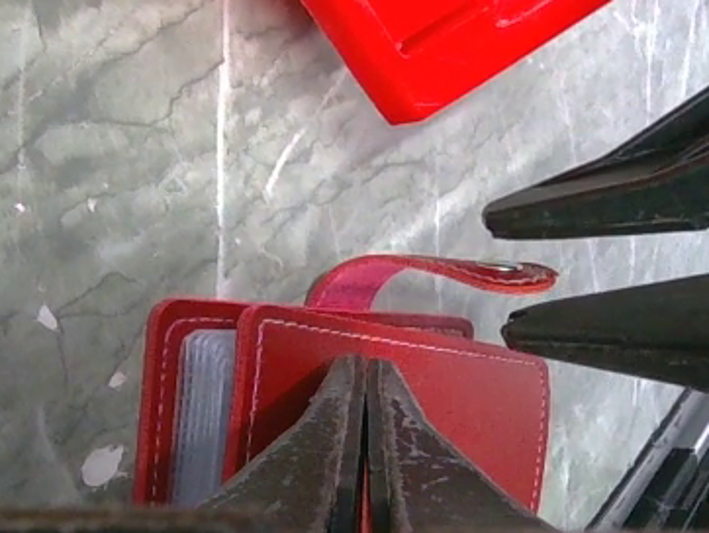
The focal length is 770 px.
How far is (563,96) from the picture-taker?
0.878ft

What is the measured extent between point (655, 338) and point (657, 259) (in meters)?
0.217

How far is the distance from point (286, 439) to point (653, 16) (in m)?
0.297

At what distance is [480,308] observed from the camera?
231 millimetres

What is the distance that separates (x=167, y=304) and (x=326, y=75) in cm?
6.8

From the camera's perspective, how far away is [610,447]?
0.307 metres

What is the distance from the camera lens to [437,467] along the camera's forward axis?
3.54 inches

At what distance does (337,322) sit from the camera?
0.489 feet

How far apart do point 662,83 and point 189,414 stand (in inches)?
11.07

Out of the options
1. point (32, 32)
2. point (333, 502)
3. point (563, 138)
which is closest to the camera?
point (333, 502)

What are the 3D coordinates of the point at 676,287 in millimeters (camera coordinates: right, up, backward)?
(67, -4, -157)

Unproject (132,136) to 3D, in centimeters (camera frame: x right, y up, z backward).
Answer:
(-4.1, 2.4, -14.1)

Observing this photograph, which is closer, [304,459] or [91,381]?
[304,459]

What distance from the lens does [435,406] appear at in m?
0.171

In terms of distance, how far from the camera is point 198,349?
14.2 cm

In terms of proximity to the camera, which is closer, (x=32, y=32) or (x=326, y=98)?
(x=32, y=32)

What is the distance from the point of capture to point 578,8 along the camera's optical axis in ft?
0.471
